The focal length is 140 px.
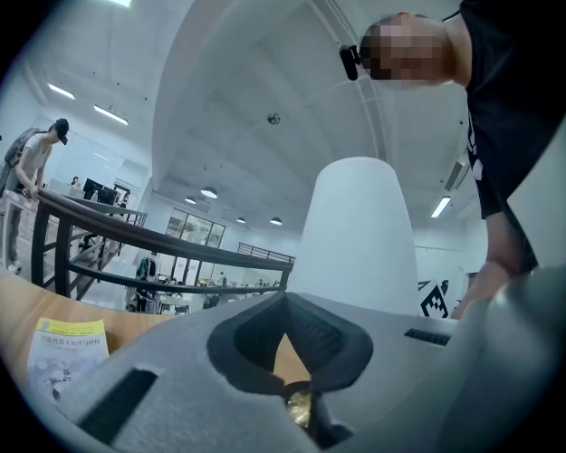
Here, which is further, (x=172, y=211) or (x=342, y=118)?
(x=172, y=211)

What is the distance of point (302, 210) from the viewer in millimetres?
6645

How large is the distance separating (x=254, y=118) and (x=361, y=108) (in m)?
2.208

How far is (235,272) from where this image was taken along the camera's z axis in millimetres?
7957

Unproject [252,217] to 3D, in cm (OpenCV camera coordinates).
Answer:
(-177.4, -49.7, 776.1)

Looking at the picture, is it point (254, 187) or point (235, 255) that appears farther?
point (254, 187)

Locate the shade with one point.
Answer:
[356,232]

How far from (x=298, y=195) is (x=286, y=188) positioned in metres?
0.598

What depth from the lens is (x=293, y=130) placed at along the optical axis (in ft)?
8.801

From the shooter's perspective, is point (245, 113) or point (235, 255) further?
point (245, 113)

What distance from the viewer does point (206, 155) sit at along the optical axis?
405.1 cm

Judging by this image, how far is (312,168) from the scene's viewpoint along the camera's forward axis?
12.618 ft

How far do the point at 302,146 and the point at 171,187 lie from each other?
6659mm

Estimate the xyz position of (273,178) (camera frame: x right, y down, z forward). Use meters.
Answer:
(-0.363, -1.764, 4.804)

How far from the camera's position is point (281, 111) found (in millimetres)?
2295

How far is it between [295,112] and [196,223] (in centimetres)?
729.8

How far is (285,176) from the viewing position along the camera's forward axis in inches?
178.78

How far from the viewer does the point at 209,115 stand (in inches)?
100.11
